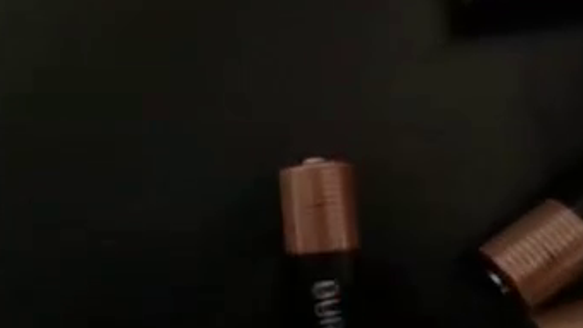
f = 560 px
Own-frame vertical gripper shift toward the copper-topped battery near (316, 182) = up
